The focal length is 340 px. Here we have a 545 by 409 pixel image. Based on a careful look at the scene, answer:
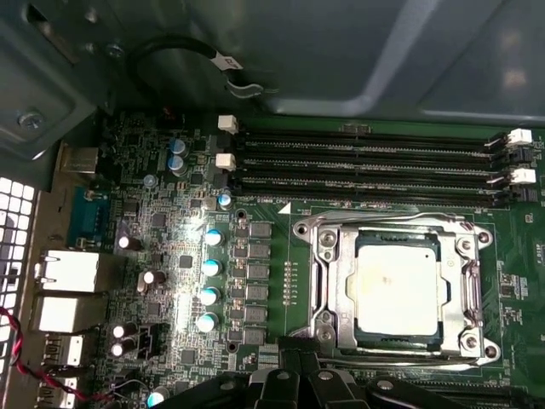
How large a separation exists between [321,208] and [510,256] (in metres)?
0.100

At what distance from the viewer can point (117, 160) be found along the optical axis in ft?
0.600

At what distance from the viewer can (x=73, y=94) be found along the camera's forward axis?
124mm

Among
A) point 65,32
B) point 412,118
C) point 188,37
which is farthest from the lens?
point 412,118

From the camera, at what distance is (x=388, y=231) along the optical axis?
17.3 cm

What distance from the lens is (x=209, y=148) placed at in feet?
0.604

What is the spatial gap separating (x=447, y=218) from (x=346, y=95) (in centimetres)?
8.2

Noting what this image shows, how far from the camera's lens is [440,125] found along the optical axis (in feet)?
0.601

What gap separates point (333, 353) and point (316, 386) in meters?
0.066

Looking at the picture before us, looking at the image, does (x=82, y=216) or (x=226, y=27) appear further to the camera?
(x=82, y=216)

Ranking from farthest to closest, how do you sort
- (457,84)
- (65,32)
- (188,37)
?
(457,84) > (188,37) > (65,32)

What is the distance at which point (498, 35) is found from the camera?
0.121 meters

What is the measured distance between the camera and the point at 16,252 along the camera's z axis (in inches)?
5.26

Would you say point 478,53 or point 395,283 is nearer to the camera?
point 478,53

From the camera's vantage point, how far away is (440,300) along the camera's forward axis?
0.162 m

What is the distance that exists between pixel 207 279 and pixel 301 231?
5.4 centimetres

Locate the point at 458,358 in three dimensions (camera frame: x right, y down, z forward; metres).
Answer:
(0.090, 0.072, 0.161)

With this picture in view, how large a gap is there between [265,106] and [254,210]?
5.8 cm

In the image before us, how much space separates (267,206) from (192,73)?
74mm

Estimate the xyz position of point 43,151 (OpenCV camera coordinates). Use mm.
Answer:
(-92, -24, 135)

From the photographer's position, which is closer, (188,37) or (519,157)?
(188,37)

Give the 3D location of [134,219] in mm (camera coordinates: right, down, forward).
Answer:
(-72, 5, 177)

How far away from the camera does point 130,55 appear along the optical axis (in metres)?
0.133
